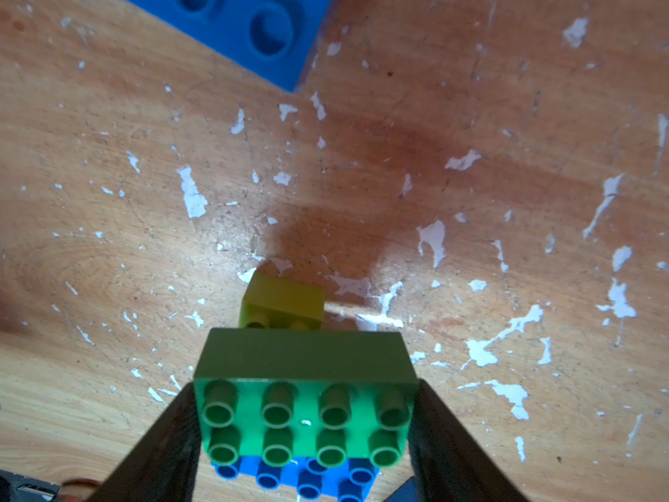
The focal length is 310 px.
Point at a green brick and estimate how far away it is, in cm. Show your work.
Position in the image: (332, 376)
Opposite edges: (196, 395), (413, 400)
Size in the image = sqrt((413 - 196)**2 + (400 - 395)**2) = 217 px
Physical size ~ 5.8 cm
Distance from the camera = focal length * physical size / size in the image = 310 * 5.8 / 217 = 8.3 cm
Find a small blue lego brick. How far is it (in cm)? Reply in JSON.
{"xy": [251, 7], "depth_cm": 6.1}
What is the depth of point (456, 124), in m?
0.104
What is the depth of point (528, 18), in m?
0.091
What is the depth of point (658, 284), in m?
0.119
